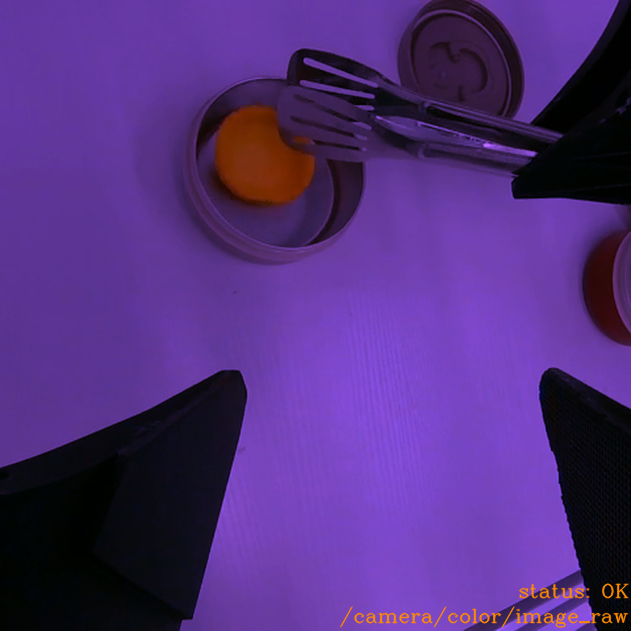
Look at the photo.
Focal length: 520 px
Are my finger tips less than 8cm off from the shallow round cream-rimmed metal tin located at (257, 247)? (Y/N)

N.

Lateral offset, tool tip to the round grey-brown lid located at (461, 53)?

Right 6.1cm.

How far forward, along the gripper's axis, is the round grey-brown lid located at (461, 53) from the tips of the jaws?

37.5cm.

